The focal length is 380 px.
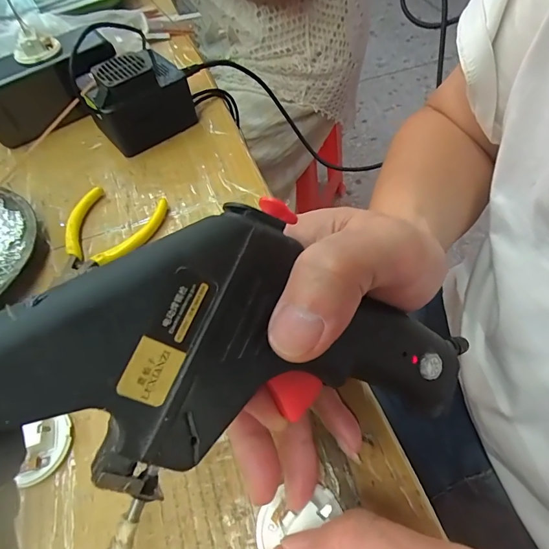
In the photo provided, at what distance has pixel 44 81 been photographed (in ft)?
1.074

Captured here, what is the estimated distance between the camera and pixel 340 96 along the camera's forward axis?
80.3cm

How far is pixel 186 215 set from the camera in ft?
0.940

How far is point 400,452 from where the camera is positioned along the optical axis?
0.187m

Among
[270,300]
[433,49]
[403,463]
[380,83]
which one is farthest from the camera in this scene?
[433,49]

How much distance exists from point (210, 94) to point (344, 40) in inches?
20.00

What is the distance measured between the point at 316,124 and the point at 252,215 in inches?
28.64

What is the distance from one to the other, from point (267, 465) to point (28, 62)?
36.7 centimetres

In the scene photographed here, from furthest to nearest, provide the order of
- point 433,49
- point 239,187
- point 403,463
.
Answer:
point 433,49
point 239,187
point 403,463

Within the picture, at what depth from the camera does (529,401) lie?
0.254 meters

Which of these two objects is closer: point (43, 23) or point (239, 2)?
point (43, 23)

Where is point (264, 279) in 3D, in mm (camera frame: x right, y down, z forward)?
(-3, 2, 126)

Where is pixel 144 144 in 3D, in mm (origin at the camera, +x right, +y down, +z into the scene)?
(-113, -113, 327)

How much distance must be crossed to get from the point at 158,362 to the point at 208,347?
15mm

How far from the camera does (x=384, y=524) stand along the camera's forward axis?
0.128 meters

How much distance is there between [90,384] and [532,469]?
293 mm

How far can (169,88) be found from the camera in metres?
0.310

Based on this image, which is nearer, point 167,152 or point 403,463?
point 403,463

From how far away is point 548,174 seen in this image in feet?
0.748

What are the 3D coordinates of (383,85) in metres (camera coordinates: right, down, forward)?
(0.484, -0.840, 1.679)

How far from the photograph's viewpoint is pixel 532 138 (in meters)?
0.236

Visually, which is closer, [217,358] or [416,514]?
[217,358]

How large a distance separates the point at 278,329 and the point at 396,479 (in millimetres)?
112
